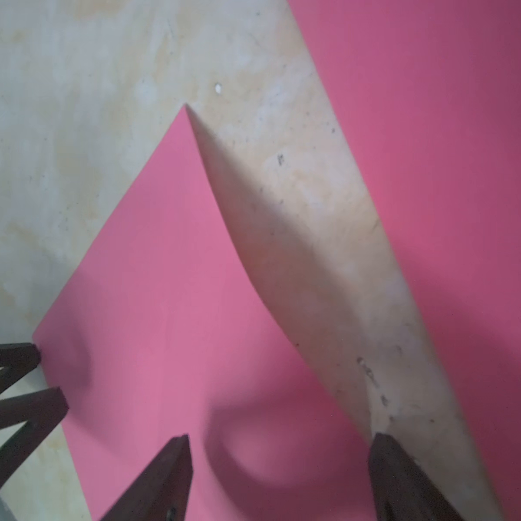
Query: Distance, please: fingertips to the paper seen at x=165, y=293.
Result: About 7.9cm
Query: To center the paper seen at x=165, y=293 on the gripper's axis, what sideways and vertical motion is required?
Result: 5.5cm left and 2.1cm up
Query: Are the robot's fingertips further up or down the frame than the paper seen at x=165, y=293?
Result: Down
